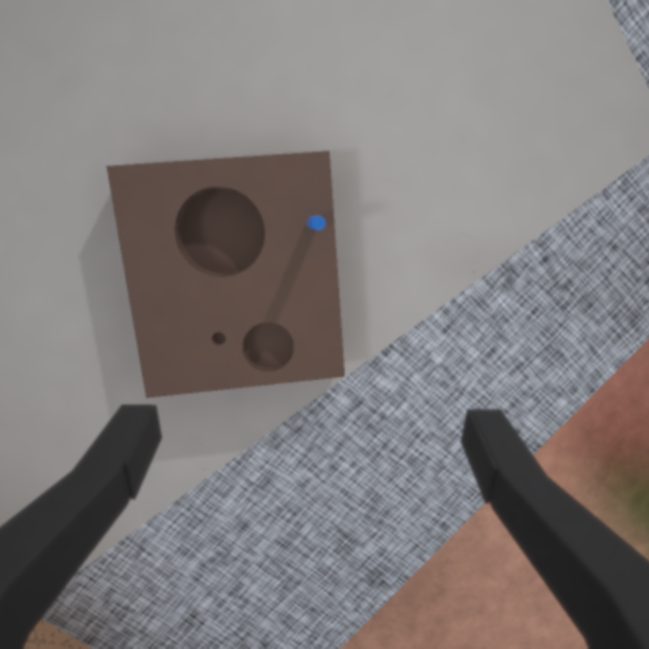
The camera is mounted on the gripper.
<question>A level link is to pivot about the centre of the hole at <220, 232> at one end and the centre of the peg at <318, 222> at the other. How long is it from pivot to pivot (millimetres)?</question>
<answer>~50 millimetres.</answer>
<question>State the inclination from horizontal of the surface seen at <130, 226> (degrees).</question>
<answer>~0°.</answer>
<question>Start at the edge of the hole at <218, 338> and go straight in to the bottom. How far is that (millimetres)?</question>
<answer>~4 millimetres.</answer>
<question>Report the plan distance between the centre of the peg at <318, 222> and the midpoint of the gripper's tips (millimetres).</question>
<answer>~51 millimetres.</answer>
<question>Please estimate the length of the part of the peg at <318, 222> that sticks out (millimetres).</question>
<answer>~30 millimetres.</answer>
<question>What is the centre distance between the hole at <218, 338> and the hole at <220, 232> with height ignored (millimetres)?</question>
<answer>~59 millimetres.</answer>
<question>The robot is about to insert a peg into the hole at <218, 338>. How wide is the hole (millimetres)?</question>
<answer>~8 millimetres.</answer>
